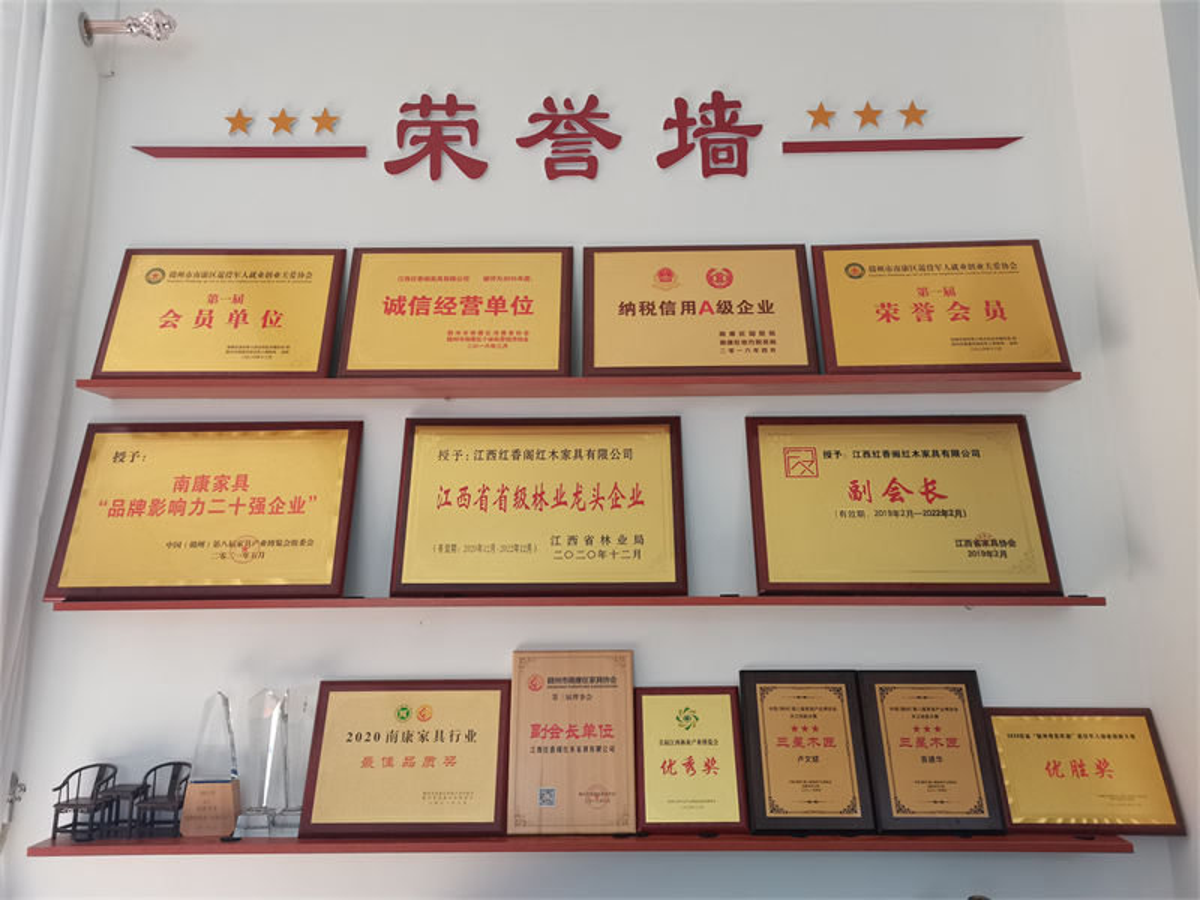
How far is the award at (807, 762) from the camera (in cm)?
175.3
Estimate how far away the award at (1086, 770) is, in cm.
173.9
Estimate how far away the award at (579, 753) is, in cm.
182.8
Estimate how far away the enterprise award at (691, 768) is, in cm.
182.2
